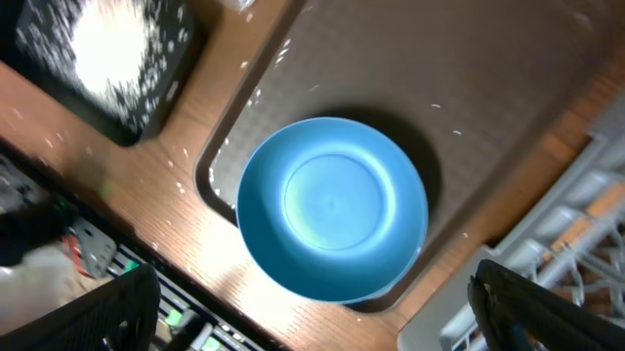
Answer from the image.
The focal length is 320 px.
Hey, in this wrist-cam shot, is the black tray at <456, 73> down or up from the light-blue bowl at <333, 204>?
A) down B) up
B
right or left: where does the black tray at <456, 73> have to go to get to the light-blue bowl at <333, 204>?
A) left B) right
A
